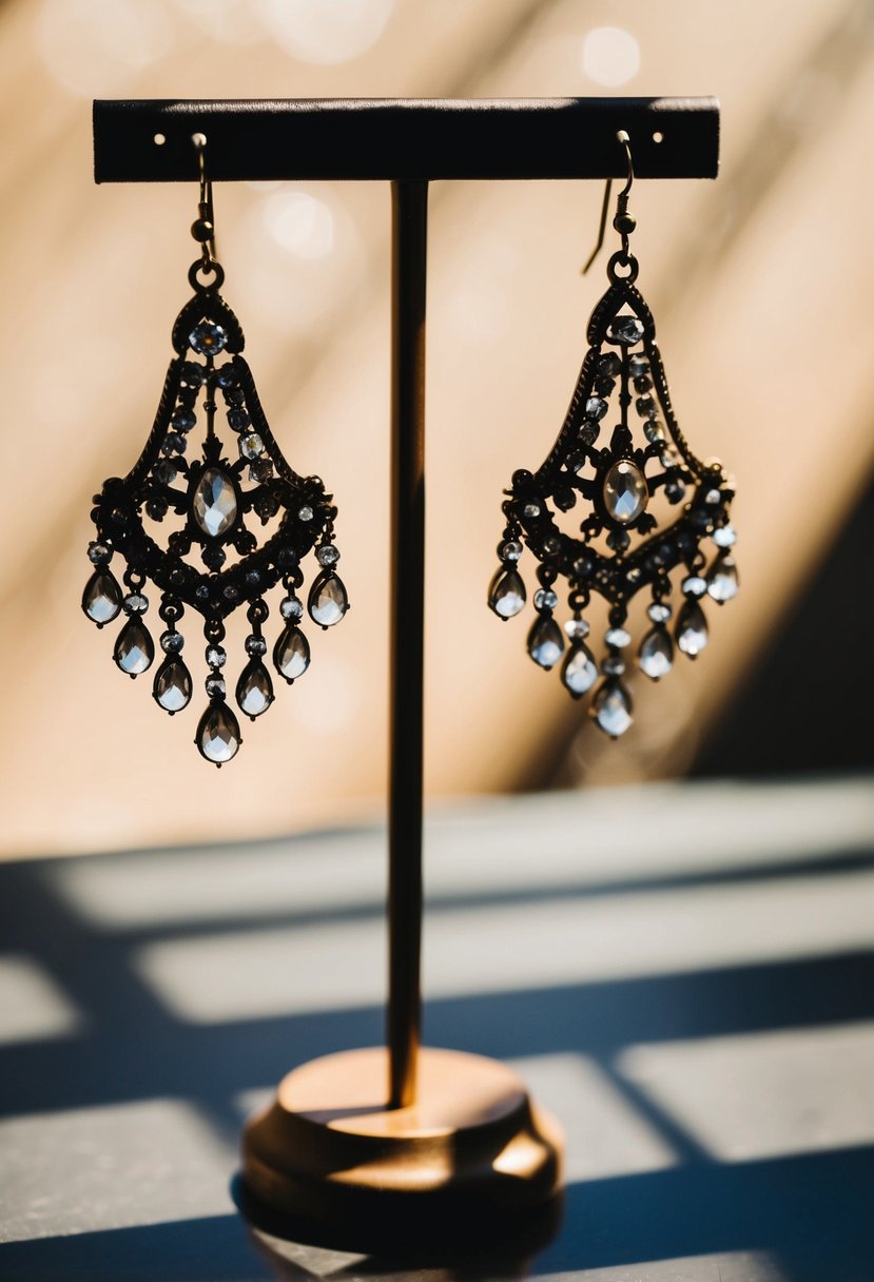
Question: What would you say the width of the earring near <210, 523> is in inches?
Answer: 1.0in

Question: longest dimension the horizontal black bar
a. 1.4in b. 2.7in
Answer: b. 2.7in

Question: If I'm looking through this camera, how far away is the earring near <210, 523>?
a. 11.0in b. 6.2in
Answer: a. 11.0in

Question: I'm wondering how far the earring near <210, 523> is from the horizontal black bar near <406, 138>.
a. 3.0in b. 1.9in
Answer: b. 1.9in

Question: Compute the real length of the stand base near <402, 1152>.
a. 5.7in b. 2.3in c. 3.6in d. 1.5in
Answer: d. 1.5in

Question: How far is the t-bar display stand near <402, 1090> from the stand base near <402, 1152> in inches?
Answer: 0.4in

